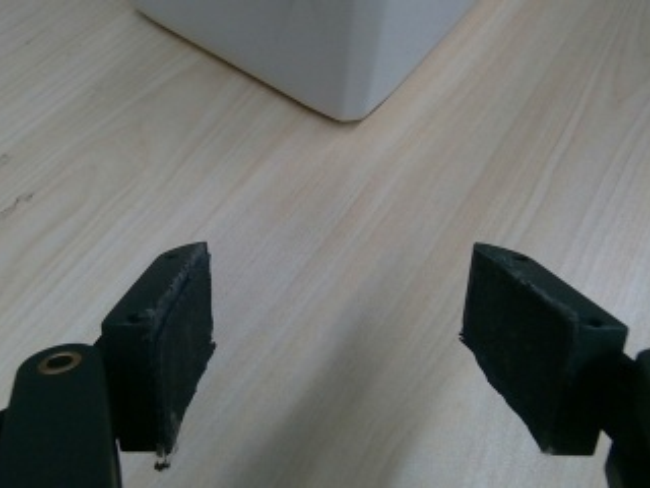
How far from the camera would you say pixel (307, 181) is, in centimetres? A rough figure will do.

Somewhere near 20cm.

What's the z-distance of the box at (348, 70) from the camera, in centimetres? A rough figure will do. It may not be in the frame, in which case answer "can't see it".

18cm.

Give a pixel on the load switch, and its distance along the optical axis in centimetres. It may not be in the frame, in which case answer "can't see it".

can't see it

